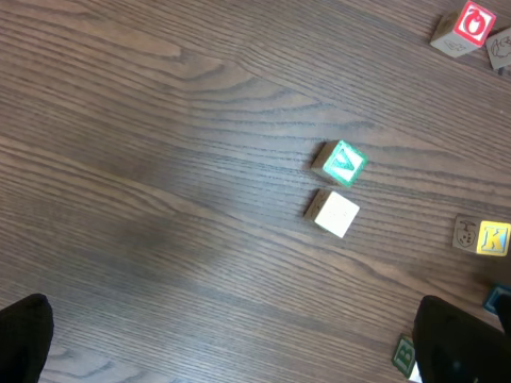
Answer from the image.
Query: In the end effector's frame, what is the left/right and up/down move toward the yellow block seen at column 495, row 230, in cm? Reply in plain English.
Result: Go 23.7 centimeters to the right and 9.1 centimeters down.
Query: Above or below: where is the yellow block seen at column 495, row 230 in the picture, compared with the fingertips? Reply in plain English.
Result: In the picture, the yellow block seen at column 495, row 230 is above the fingertips.
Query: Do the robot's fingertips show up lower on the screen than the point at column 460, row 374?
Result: No.
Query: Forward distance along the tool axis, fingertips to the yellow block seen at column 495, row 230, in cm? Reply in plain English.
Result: Still 18.7 centimeters.
